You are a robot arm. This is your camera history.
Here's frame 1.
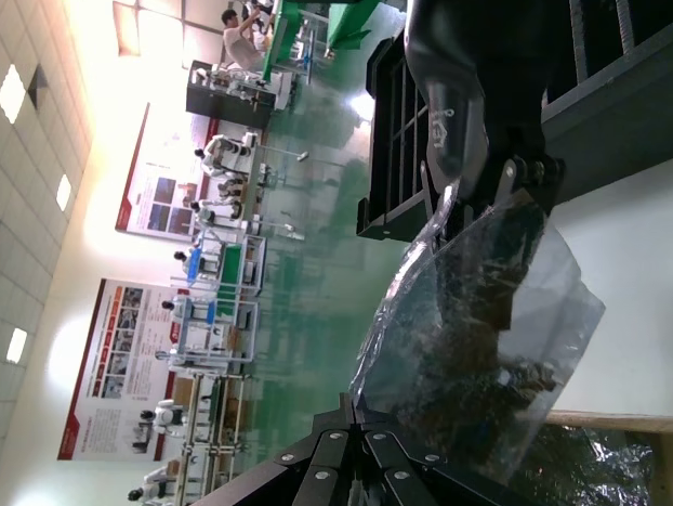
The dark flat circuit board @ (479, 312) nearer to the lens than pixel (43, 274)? Yes
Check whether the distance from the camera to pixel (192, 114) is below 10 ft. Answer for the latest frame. No
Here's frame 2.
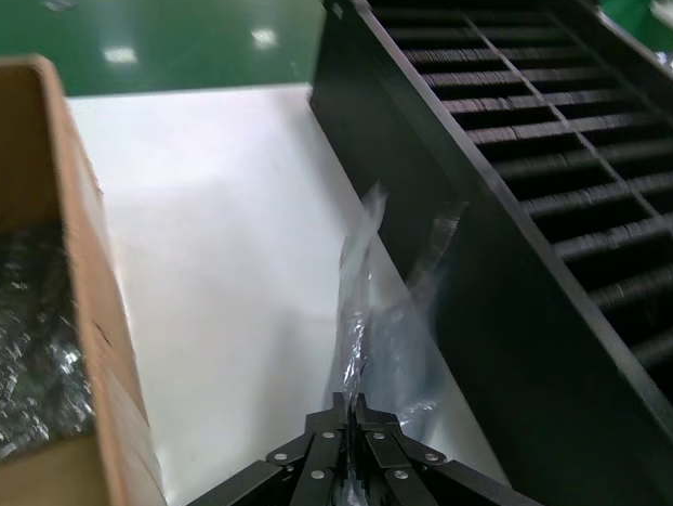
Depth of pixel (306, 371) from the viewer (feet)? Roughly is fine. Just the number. 1
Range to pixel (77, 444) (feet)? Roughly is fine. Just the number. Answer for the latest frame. 1
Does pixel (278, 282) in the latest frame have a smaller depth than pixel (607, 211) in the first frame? Yes
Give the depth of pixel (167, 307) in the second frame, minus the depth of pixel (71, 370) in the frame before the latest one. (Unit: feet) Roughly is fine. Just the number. -20
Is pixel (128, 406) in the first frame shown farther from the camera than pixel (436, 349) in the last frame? Yes
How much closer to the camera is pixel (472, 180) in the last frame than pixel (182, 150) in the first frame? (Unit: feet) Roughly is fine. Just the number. 25
